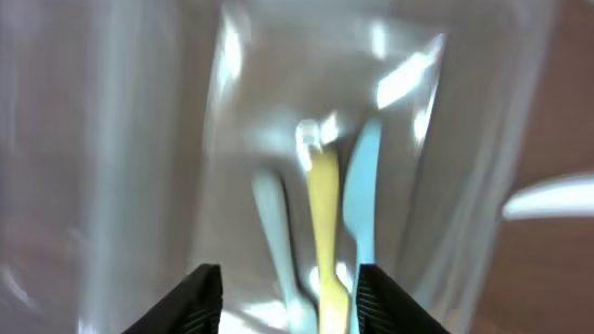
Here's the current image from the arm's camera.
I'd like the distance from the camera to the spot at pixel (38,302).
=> ~32.1 cm
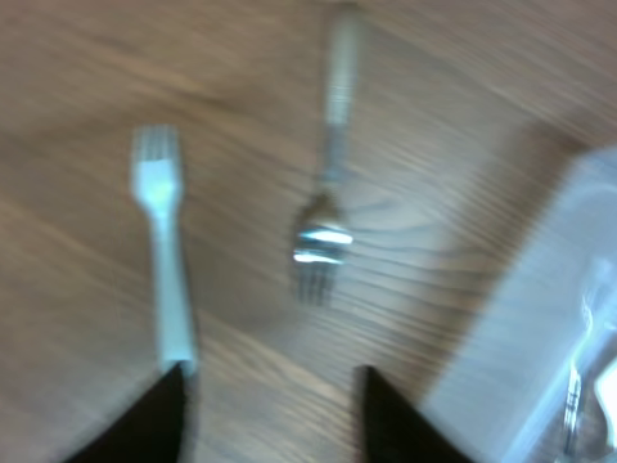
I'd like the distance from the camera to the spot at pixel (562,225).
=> ~27.8 cm
